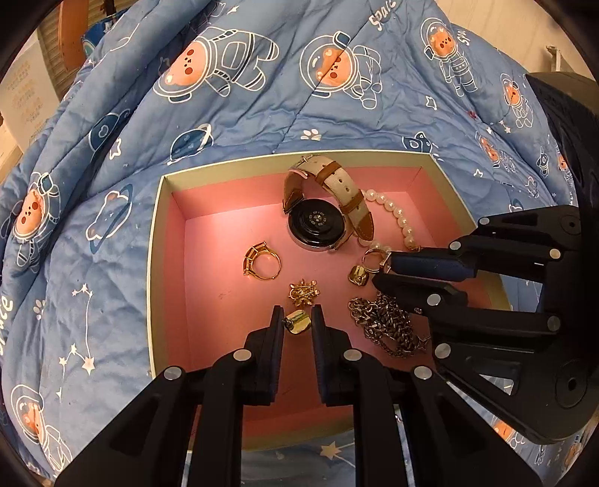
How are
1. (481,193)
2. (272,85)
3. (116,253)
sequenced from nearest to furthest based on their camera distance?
1. (116,253)
2. (272,85)
3. (481,193)

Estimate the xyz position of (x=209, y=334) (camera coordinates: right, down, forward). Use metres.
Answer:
(-0.054, 0.050, 0.126)

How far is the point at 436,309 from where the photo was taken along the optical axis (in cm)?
9.0

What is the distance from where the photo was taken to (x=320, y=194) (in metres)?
0.17

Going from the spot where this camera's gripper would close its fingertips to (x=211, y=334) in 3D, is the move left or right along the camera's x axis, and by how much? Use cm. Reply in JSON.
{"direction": "left", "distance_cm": 5.3}

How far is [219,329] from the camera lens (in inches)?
5.05

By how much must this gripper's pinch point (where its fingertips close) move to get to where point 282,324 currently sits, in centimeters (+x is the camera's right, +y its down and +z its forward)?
(-0.7, 0.0, -2.4)

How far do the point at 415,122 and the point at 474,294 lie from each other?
22.3 cm

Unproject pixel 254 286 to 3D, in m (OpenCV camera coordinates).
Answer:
(-0.028, 0.022, 0.143)

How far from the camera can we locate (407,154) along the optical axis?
5.87 inches

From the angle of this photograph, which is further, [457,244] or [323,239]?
[323,239]

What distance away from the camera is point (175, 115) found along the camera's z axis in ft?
0.52

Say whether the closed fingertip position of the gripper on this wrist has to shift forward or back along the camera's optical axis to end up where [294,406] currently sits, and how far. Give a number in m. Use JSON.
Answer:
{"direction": "back", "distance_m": 0.019}

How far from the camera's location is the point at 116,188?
16.1 centimetres

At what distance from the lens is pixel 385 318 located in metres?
0.13

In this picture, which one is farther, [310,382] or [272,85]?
[272,85]

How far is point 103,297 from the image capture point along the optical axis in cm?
11.9

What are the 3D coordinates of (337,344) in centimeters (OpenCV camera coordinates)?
(1.6, 3.7, 8.8)

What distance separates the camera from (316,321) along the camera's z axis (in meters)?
0.10

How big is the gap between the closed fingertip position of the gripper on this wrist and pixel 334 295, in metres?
0.03

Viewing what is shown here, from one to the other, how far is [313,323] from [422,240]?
0.12 m

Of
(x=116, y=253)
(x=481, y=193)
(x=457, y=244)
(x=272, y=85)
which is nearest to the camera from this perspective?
(x=457, y=244)

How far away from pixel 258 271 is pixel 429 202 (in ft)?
0.48

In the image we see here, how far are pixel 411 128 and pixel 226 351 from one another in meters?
0.30

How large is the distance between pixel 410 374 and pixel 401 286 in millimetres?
61

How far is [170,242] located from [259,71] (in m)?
0.17

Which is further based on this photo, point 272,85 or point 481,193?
point 481,193
